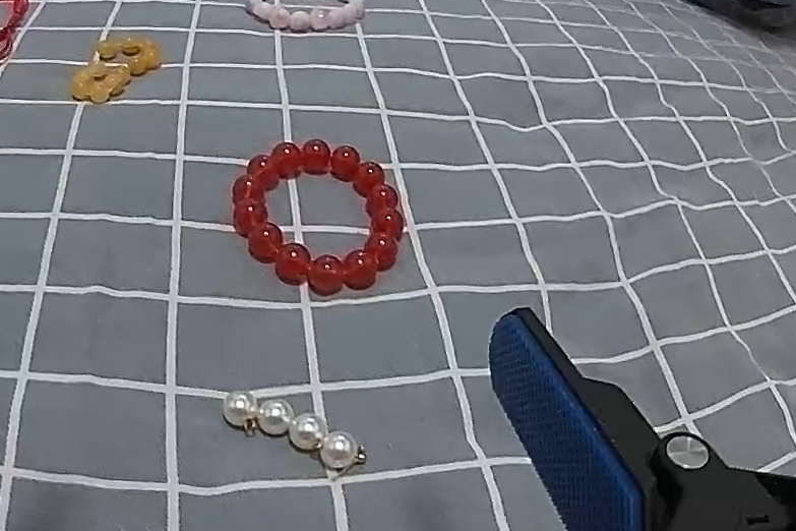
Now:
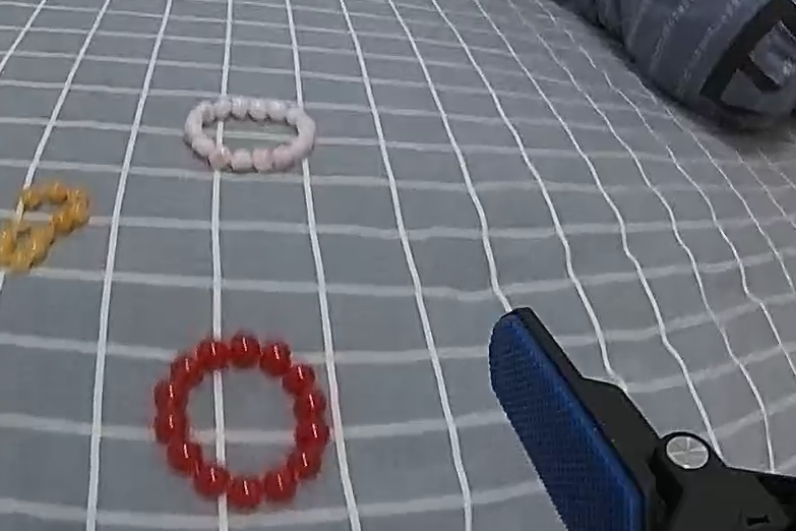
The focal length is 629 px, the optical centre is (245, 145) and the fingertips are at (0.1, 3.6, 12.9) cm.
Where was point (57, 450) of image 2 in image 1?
[139, 242]
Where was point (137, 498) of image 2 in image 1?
[219, 287]
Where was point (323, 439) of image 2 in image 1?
[398, 228]
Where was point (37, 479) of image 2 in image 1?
[118, 268]
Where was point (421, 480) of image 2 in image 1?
[494, 268]
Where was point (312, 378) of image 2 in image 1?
[382, 178]
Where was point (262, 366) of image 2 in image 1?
[334, 171]
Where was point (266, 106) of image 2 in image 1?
out of view
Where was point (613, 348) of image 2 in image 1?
[663, 175]
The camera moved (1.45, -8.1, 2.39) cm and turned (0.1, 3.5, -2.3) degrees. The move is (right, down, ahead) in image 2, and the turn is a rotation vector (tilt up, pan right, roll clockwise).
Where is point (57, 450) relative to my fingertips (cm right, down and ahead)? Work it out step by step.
Match in image 1: (139, 242)
Lens distortion: too large to triangulate
Depth ~ 21.3 cm
Right of the camera ~ -7.2 cm
Down from the camera ~ 11.7 cm
From the fingertips = (right, down, depth) - fingertips = (-7.2, 11.7, 21.3) - (0.1, 3.6, 12.9) = (-7.3, 8.1, 8.4) cm
Would the fingertips close on that exact spot? no
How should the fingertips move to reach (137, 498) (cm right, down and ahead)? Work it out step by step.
Match in image 1: (219, 287)
Lens distortion: too large to triangulate
Depth ~ 20.5 cm
Right of the camera ~ -4.0 cm
Down from the camera ~ 13.2 cm
From the fingertips = (right, down, depth) - fingertips = (-4.0, 13.2, 20.5) - (0.1, 3.6, 12.9) = (-4.1, 9.6, 7.6) cm
Would the fingertips close on that exact spot? no
